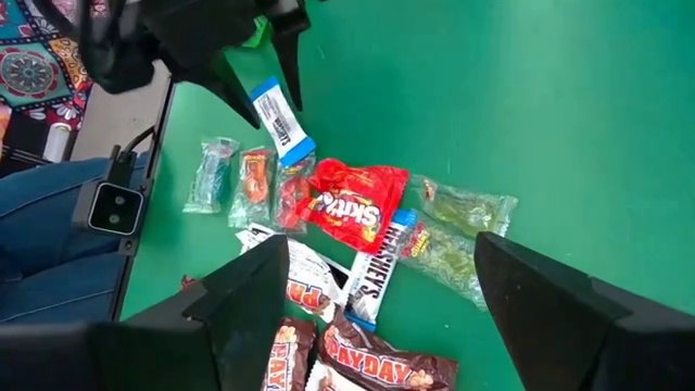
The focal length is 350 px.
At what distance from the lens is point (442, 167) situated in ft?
0.843

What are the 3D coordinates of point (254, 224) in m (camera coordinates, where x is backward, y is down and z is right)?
(-0.287, 0.025, -0.075)

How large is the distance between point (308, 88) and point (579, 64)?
212 mm

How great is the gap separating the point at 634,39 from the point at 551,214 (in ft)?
0.439

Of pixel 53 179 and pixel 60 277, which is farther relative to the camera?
pixel 53 179

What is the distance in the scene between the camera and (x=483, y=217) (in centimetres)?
23.3

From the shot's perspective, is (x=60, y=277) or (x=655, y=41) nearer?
(x=655, y=41)

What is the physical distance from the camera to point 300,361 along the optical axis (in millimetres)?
237

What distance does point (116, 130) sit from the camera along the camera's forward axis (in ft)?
5.743

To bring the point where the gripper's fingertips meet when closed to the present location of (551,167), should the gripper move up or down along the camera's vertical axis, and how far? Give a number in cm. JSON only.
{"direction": "up", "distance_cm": 3.6}

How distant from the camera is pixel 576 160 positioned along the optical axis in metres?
0.227

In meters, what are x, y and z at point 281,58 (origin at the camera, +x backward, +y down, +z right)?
(-0.253, -0.098, -0.047)

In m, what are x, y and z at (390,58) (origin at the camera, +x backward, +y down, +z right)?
(-0.299, -0.116, 0.037)

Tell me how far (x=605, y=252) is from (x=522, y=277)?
17.1 cm

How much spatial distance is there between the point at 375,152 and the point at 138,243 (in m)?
0.250

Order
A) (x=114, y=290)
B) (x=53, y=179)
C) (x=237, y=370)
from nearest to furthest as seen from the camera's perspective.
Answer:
(x=237, y=370) → (x=114, y=290) → (x=53, y=179)

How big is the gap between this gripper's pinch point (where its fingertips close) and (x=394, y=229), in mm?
141

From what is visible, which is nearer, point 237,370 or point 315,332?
point 237,370

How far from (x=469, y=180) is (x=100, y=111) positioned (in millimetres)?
2174

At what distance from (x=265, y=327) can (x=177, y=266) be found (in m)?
0.272

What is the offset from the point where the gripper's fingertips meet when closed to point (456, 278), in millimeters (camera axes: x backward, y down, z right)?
(-117, 36, 61)

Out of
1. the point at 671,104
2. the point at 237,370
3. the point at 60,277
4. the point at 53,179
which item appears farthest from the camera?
the point at 53,179

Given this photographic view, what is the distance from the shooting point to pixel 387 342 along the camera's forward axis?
0.762 ft

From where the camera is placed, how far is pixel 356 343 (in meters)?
0.221

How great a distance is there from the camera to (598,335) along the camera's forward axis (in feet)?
0.197

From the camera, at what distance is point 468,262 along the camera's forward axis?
22.6 cm

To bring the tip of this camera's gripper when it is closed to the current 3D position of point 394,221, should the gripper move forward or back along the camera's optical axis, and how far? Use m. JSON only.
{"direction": "forward", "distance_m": 0.142}
